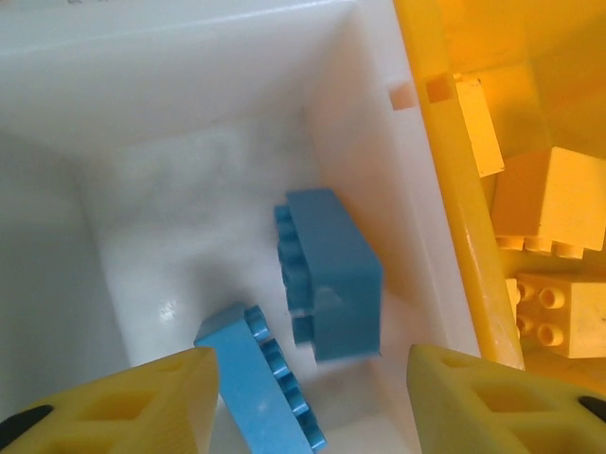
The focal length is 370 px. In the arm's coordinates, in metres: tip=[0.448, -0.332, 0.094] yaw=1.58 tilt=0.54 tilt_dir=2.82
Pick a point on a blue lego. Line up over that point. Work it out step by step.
Blue lego: at (272, 413)
Going straight down, the gripper lands at: (304, 349)
Error right in the image: about -0.007 m
Error up in the image: about -0.028 m
Image right, in the arm's axes = (cos(yaw), sin(yaw)) = (cos(1.58), sin(1.58)) = (-0.009, 1.000)
Image up, in the arm's axes = (-sin(yaw), cos(yaw)) = (-1.000, -0.009)
Move = error right * image right + error up * image up = -0.007 * (-0.009, 1.000) + (-0.028) * (-1.000, -0.009) = (0.028, -0.007) m
New position = tip + move = (0.448, -0.332) + (0.028, -0.007) = (0.476, -0.339) m
Length of the move = sqrt(0.028^2 + (-0.007)^2) = 0.029 m
Already lined up (within 0.02 m)? 0.029 >= 0.02, so no
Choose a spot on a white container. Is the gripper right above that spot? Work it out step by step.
White container: at (161, 122)
Going straight down, the gripper lands at: (304, 349)
Error right in the image: about -0.047 m
Error up in the image: about 0.077 m
Image right, in the arm's axes = (cos(yaw), sin(yaw)) = (cos(1.58), sin(1.58)) = (-0.009, 1.000)
Image up, in the arm's axes = (-sin(yaw), cos(yaw)) = (-1.000, -0.009)
Move = error right * image right + error up * image up = -0.047 * (-0.009, 1.000) + 0.077 * (-1.000, -0.009) = (-0.077, -0.048) m
New position = tip + move = (0.448, -0.332) + (-0.077, -0.048) = (0.371, -0.380) m
Length of the move = sqrt((-0.077)^2 + (-0.048)^2) = 0.091 m
Lined up (within 0.02 m)? 0.091 >= 0.02, so no
